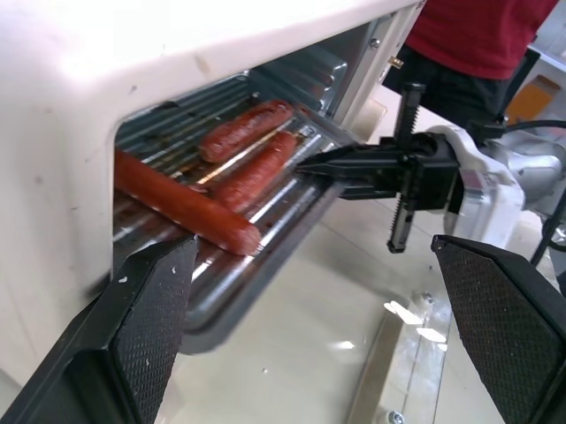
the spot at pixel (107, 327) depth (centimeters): 6.0
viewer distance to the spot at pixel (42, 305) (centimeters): 7.9
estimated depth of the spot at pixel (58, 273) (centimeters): 7.2
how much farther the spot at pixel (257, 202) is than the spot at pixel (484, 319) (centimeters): 13.0
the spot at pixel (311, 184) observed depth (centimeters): 23.2
